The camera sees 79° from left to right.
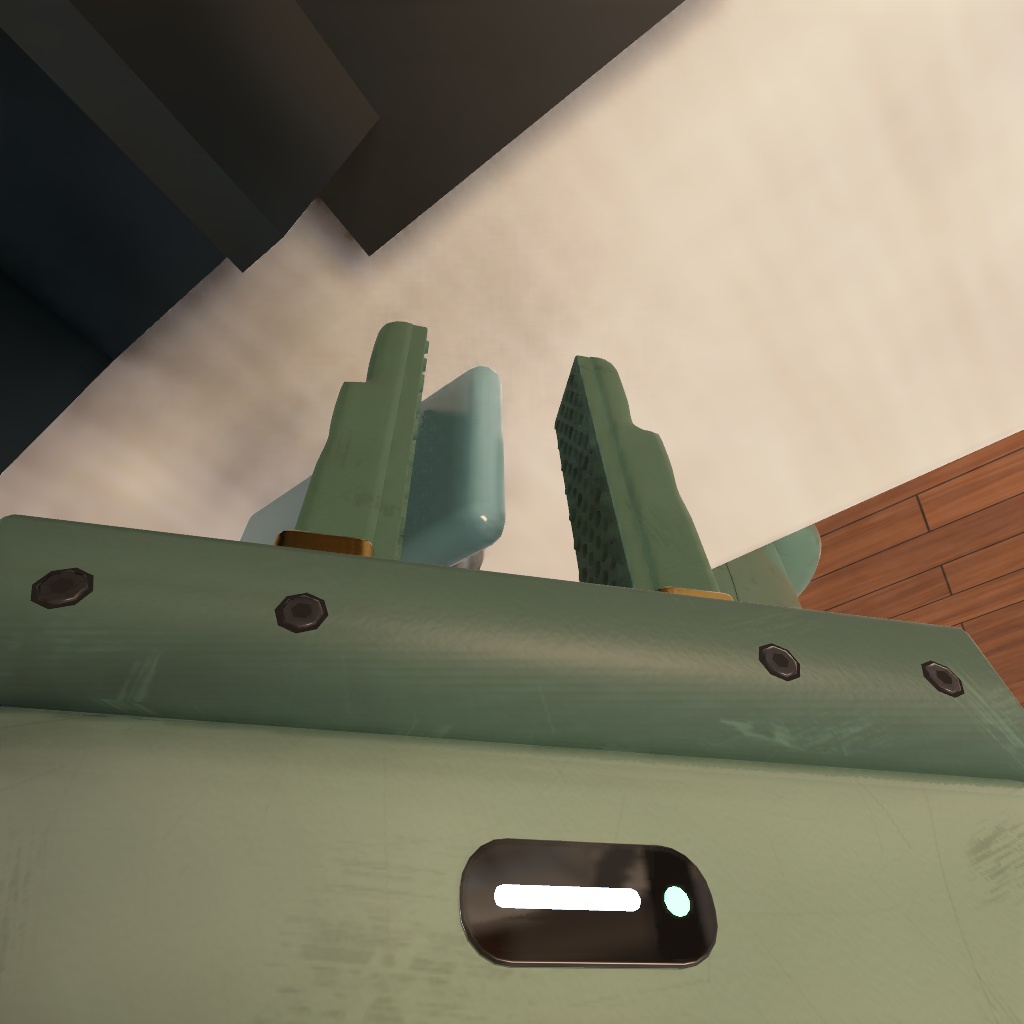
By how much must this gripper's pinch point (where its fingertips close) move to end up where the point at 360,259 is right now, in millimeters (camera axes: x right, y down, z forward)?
(-35, -33, 11)

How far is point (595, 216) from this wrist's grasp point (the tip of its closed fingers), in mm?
49

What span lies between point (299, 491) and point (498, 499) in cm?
7.6

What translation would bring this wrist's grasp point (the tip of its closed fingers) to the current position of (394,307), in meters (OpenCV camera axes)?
(-0.028, -0.023, 0.020)

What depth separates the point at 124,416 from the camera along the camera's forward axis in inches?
7.44

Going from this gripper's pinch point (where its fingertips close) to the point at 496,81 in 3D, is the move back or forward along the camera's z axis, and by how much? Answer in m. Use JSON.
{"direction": "back", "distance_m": 0.019}

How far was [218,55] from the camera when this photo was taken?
79mm

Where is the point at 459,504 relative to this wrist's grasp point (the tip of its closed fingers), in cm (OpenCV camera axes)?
(-0.5, 3.1, -3.8)

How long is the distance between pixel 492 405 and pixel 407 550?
41 millimetres

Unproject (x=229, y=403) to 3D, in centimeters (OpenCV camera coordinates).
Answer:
(-8.5, -3.3, 18.7)

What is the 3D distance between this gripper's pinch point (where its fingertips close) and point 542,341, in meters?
0.034

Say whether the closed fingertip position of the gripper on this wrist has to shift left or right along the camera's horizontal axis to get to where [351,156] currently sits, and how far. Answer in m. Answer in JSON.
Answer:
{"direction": "left", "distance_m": 0.032}

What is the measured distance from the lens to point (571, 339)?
0.177 metres

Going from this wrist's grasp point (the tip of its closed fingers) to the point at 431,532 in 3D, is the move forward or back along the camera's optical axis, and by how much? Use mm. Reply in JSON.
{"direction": "back", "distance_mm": 37}

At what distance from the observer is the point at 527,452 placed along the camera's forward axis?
202mm

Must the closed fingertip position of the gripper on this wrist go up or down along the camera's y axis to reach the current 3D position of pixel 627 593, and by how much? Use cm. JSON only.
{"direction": "down", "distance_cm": 4.2}

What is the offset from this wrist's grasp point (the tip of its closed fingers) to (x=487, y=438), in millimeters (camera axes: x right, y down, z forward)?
(-1, 17, -23)

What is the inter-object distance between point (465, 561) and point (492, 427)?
29 mm

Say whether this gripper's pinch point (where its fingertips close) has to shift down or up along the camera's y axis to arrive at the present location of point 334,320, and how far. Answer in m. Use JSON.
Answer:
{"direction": "up", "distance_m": 0.021}

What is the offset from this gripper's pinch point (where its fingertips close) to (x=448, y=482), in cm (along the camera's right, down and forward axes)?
(-0.8, 2.7, -3.0)
